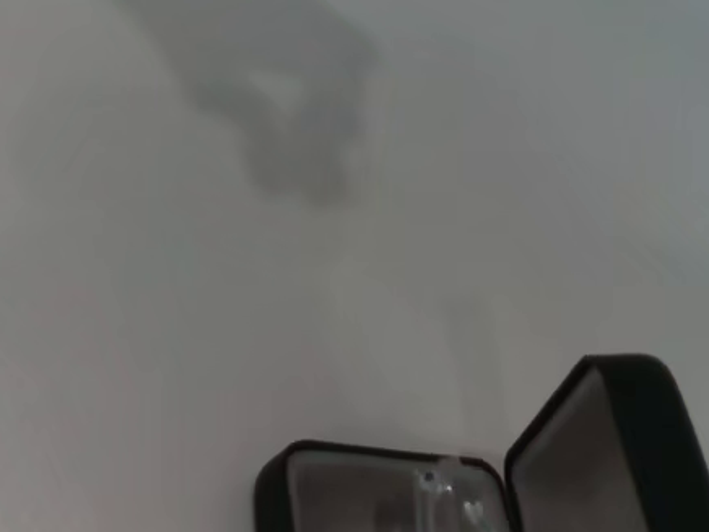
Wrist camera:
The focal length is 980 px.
Question: What distance separates the surface at (182, 83) from the camera in centimeters?
Answer: ~29 centimetres

Question: I need to know which of the surface at (665, 21) and the surface at (213, 54) is farther from the camera.
Answer: the surface at (665, 21)

Question: Please report the distance between the lens and the surface at (665, 306). I need it in centimeters.
Answer: ~36 centimetres

Question: From the camera's point of view, how much farther is the surface at (459, 43) than the surface at (252, 506) in centimeters?
Answer: ~14 centimetres

Question: Tell me the distance from the viewpoint to the surface at (121, 441). I need it in centimeters.
Answer: ~23 centimetres

